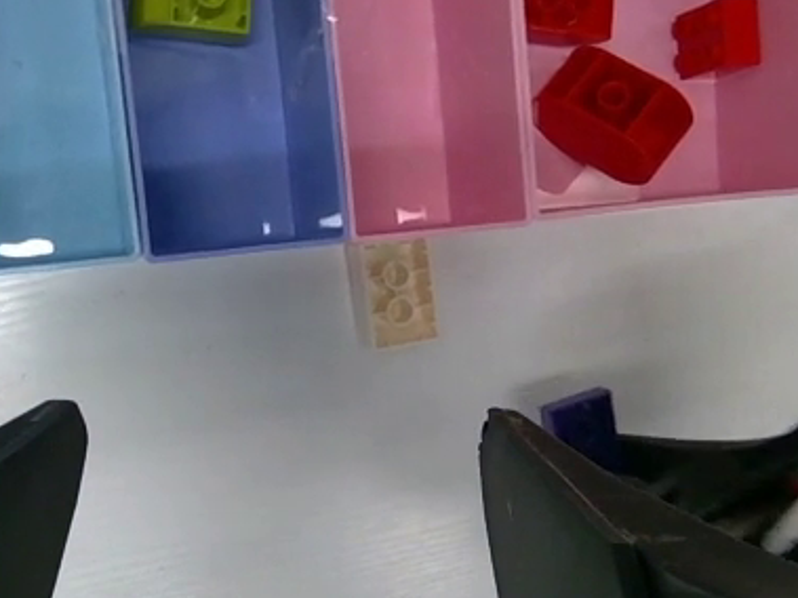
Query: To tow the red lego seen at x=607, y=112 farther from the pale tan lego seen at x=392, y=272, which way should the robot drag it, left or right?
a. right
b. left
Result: a.
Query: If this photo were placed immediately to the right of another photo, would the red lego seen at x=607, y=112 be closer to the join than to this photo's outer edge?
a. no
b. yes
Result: a.
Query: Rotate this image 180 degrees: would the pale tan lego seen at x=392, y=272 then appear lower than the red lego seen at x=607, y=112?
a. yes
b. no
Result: b.
